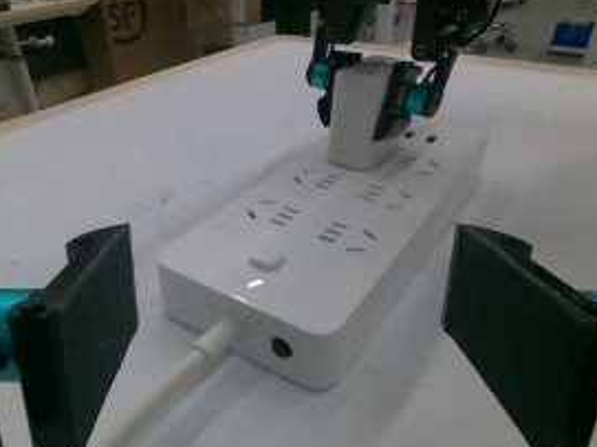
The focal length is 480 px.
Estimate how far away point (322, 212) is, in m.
0.227
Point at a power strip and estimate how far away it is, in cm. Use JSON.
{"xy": [298, 260], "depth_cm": 19.8}
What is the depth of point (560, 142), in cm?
35.5
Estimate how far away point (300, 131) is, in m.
0.392
